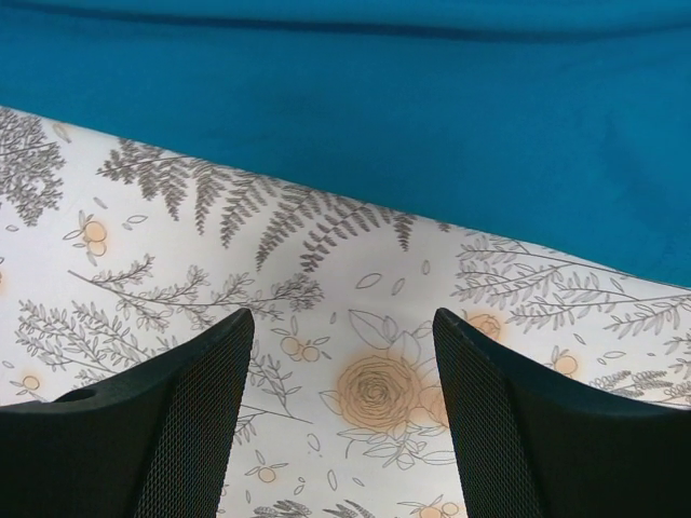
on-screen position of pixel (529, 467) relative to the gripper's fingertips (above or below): below
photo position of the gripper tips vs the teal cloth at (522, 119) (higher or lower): lower
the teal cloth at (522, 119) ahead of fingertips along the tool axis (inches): 2.9
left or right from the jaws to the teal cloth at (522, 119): right
